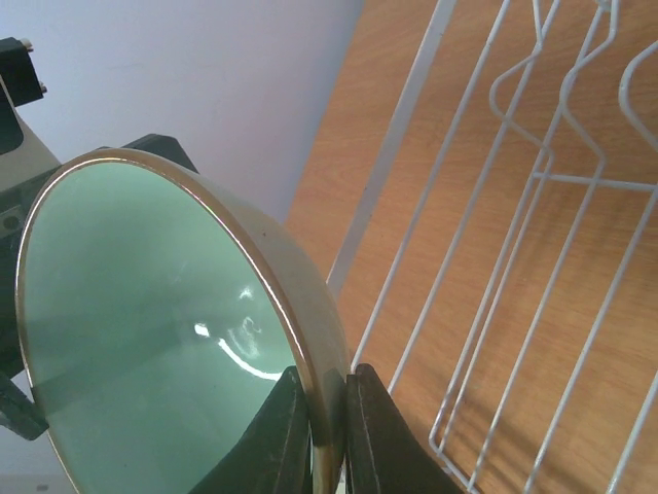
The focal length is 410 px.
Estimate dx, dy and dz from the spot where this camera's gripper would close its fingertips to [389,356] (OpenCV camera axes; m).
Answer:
(0.053, 0.062, 0.250)

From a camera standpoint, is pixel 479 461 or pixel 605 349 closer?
pixel 605 349

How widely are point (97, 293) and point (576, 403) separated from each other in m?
0.227

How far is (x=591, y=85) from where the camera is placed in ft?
0.821

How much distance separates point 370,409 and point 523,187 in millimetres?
250

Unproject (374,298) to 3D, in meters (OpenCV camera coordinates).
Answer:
(0.047, 0.053, 0.389)

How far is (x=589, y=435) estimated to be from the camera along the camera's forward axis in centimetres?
19.6

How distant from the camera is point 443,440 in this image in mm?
268

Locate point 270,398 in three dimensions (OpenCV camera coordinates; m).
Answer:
(-0.010, 0.028, 0.073)

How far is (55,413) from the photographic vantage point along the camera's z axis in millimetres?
134

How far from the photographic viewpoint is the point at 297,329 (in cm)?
7.2

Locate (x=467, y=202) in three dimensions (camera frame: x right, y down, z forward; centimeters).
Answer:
(11.1, -3.3, 31.6)

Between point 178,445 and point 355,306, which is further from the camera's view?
point 355,306

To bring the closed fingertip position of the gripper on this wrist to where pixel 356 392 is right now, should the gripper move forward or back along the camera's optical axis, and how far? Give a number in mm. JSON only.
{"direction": "back", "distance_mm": 21}

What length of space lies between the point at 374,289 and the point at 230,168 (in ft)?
1.282

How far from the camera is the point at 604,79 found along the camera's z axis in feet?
0.802

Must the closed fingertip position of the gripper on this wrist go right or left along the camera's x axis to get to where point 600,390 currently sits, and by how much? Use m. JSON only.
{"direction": "right", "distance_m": 0.135}

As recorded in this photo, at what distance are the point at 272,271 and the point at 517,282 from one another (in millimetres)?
226

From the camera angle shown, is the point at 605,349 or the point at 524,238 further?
the point at 524,238

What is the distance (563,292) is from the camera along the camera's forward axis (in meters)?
0.228

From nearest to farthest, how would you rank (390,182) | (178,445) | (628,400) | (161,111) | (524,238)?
(178,445) < (628,400) < (524,238) < (390,182) < (161,111)

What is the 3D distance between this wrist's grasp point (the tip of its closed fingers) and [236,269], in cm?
5.0

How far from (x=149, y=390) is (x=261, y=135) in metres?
0.595

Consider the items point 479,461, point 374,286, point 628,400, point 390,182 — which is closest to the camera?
point 628,400

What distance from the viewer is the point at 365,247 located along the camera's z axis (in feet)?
1.419

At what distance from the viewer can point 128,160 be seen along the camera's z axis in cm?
9.0

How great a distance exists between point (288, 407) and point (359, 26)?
699 mm
